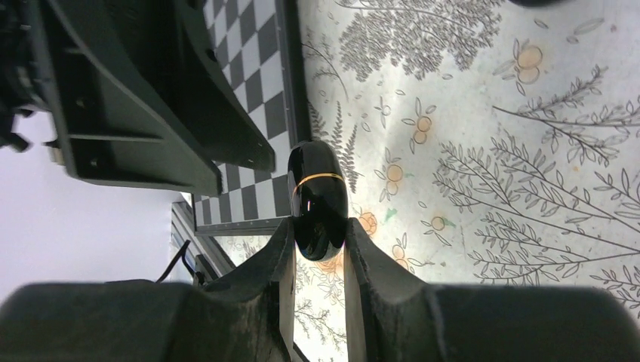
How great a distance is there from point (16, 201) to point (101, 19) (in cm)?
58.2

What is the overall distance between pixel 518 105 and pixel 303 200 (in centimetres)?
11.1

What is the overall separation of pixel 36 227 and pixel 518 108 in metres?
0.737

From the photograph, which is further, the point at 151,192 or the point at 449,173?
the point at 151,192

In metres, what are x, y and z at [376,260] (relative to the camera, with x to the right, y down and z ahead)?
(0.015, 0.021, 0.092)

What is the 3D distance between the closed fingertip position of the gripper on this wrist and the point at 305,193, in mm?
31

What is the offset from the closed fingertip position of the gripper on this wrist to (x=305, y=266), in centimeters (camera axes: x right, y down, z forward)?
(-1.6, 5.7, 15.0)

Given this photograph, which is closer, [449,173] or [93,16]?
[93,16]

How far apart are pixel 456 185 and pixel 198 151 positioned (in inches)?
5.25

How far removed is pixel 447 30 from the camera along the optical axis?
0.177 m

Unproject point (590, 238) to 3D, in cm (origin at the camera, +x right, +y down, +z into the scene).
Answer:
(10.9, 2.2, 13.1)

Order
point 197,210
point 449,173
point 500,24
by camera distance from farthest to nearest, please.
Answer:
1. point 197,210
2. point 449,173
3. point 500,24

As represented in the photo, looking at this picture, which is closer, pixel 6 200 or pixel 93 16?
pixel 93 16

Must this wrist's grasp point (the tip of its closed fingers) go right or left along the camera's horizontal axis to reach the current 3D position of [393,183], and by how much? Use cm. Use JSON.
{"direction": "right", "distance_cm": 4.7}

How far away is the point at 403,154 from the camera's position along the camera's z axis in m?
0.205

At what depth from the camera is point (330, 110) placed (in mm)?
260

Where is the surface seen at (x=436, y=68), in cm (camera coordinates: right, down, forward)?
(6.4, -6.6, 18.4)

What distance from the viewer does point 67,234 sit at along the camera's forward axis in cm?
60.2

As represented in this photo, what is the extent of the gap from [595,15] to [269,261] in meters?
0.155

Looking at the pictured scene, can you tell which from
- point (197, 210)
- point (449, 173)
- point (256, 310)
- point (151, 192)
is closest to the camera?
point (256, 310)

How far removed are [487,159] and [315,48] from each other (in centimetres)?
17.4

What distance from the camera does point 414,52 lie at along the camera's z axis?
19.5 centimetres

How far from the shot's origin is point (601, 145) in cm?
12.7

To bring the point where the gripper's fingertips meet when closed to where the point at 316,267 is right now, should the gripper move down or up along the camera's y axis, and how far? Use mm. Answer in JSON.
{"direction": "down", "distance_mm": 54}

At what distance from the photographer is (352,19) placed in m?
0.236

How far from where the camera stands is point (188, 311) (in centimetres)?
3.9

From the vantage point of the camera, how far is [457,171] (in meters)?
0.177
